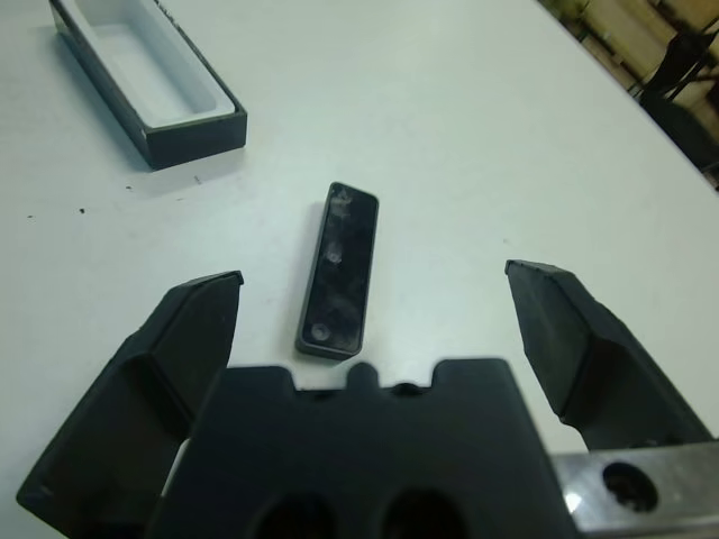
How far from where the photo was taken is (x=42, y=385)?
11.0 cm

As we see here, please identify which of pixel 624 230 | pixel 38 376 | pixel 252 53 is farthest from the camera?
pixel 624 230

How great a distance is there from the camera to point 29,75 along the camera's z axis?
0.15 metres

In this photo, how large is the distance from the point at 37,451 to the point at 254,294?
0.285 ft

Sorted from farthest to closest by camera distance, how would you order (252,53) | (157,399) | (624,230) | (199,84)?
(624,230) > (252,53) > (199,84) > (157,399)

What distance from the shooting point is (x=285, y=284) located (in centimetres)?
15.6

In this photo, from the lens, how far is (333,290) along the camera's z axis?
0.491 ft

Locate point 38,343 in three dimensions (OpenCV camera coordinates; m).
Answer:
(-0.116, 0.019, 0.114)

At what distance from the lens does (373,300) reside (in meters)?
0.17

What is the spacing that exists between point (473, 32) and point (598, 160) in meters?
0.18

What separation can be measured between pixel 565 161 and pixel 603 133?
0.11 metres

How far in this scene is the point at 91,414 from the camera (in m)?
0.06

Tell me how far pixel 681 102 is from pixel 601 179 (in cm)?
233.2

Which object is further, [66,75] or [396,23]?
[396,23]

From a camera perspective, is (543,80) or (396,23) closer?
(396,23)

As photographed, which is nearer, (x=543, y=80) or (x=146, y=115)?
(x=146, y=115)

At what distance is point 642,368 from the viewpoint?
0.07 metres

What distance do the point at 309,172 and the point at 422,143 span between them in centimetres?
9.4

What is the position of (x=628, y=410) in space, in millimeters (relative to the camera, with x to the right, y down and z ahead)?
(54, 26, 70)

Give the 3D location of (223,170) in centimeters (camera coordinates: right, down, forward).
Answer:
(-7.5, -6.0, 16.9)

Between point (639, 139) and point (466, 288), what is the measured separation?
36.8cm

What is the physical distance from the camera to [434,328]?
0.18 m

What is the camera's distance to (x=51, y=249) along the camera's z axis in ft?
0.41
